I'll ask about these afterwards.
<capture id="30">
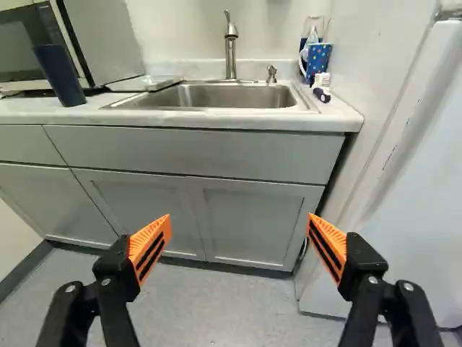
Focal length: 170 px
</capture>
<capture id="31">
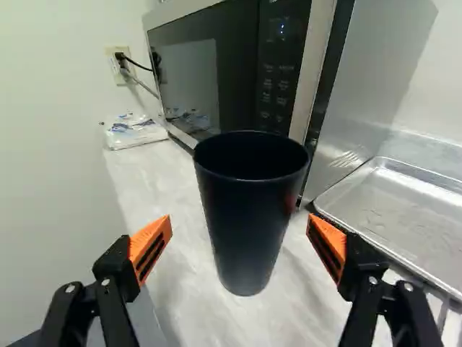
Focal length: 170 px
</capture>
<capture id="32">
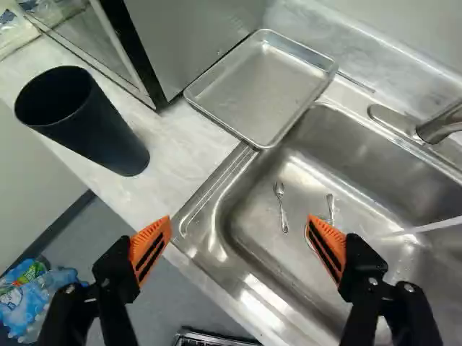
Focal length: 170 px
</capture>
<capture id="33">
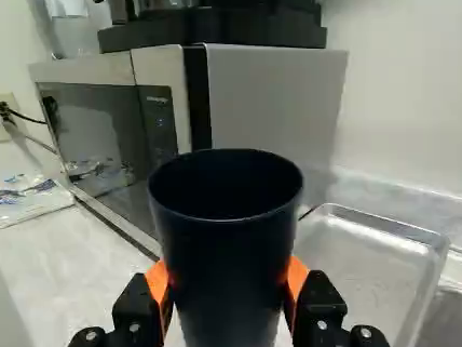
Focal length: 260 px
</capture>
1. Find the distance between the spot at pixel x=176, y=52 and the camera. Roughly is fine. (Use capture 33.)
Depth: 245 mm.
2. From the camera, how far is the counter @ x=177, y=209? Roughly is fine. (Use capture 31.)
It's 316 mm away.
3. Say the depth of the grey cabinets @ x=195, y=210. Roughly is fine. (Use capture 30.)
It's about 696 mm away.
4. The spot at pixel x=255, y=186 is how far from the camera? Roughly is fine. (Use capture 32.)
532 mm, roughly.
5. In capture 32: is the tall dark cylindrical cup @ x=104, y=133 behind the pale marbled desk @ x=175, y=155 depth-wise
no
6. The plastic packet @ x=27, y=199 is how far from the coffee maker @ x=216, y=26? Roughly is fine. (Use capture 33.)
Looks like 596 mm.
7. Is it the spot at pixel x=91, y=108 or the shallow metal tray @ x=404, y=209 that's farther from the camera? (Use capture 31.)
I think the spot at pixel x=91, y=108.
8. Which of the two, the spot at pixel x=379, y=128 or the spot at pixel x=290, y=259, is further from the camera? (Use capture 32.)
The spot at pixel x=290, y=259 is farther.
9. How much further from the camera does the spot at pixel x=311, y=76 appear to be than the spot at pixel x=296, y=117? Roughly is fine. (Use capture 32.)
About 73 mm further away.
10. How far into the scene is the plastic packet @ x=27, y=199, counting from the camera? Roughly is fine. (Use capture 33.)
Somewhere near 599 mm.
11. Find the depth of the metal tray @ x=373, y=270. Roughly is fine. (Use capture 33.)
Approximately 413 mm.
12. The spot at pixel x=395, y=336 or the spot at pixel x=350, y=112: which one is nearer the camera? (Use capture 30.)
It looks like the spot at pixel x=395, y=336 is nearer.
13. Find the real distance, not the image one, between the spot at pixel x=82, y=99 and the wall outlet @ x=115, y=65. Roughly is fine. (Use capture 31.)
Somewhere around 154 mm.
